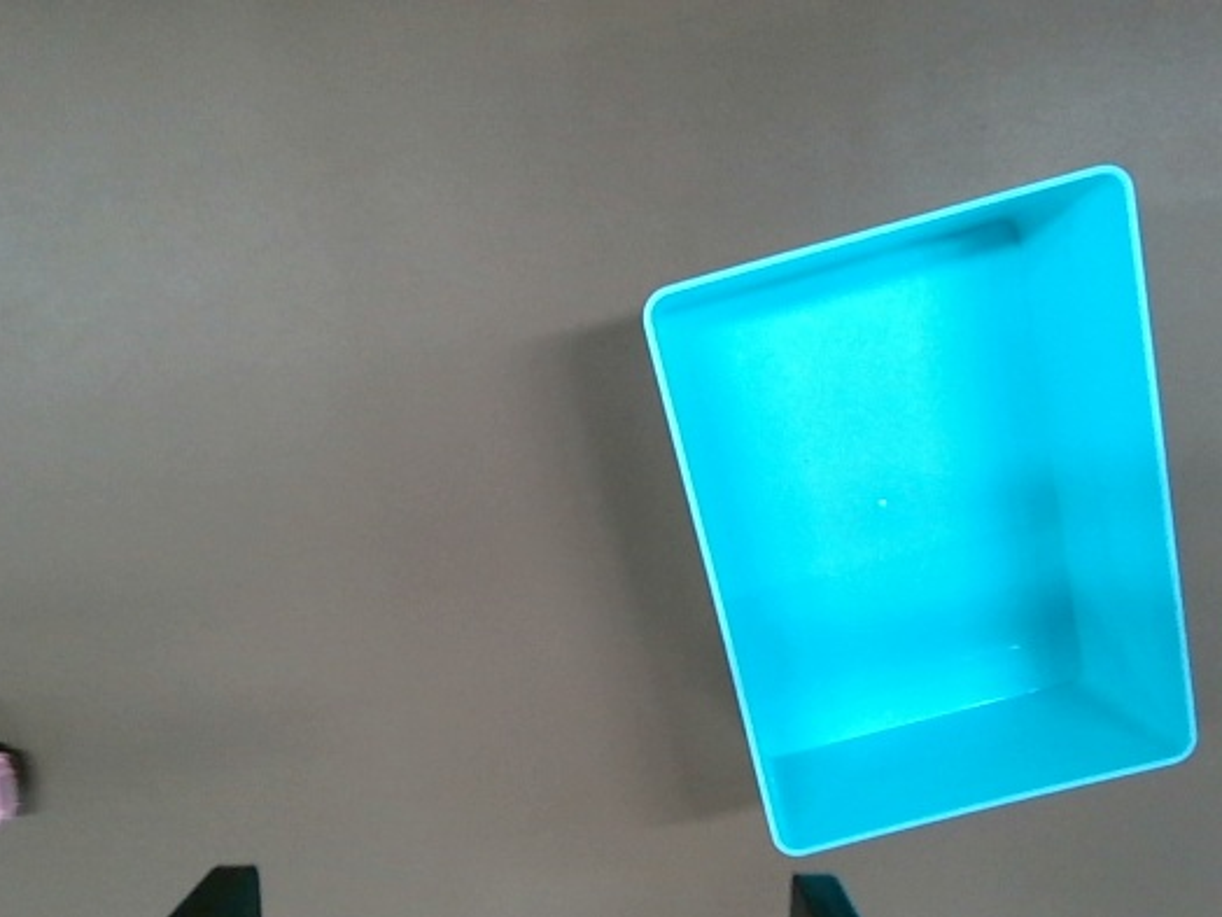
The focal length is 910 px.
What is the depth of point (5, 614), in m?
0.580
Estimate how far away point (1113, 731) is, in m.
0.528
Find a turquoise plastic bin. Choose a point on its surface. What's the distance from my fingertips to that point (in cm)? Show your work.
Where the fingertips would meet: pixel (533, 892), depth ≈ 16.4 cm
Turquoise plastic bin: pixel (910, 407), depth ≈ 54.8 cm
Forward = object depth − fingertip depth = 54.8 − 16.4 = 38.4 cm
Right of the fingertips ≈ 20.4 cm
Down from the fingertips ≈ -15.5 cm
Total distance = √(forward² + right² + down²) = √(38.4² + 20.4² + (-15.5)²) = 46.2 cm
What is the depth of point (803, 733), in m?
0.597
